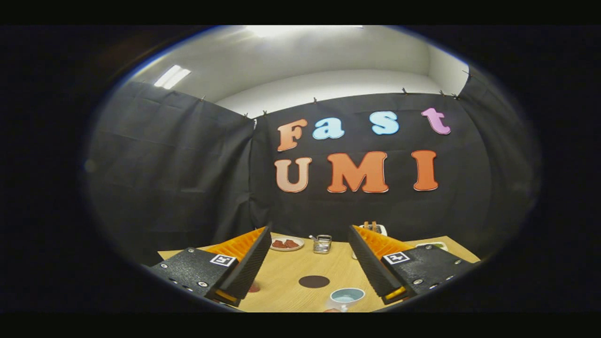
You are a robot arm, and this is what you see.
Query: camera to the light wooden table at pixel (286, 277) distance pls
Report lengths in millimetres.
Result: 469
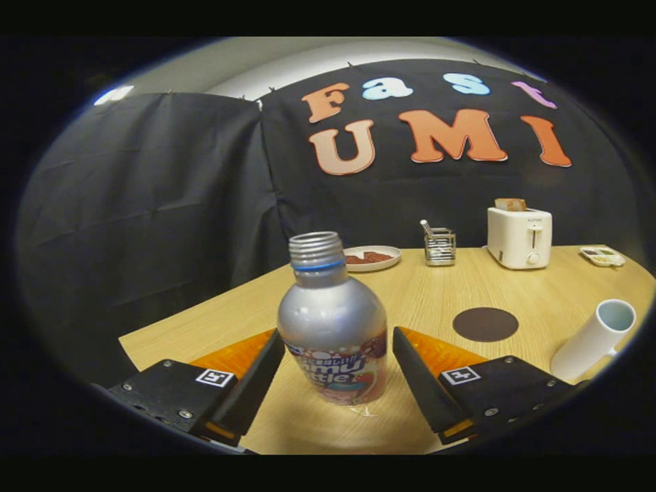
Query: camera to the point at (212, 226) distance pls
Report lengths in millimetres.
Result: 1055
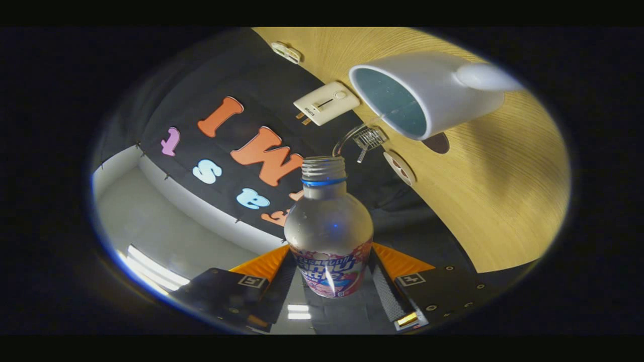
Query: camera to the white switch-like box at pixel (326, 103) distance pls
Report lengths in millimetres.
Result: 388
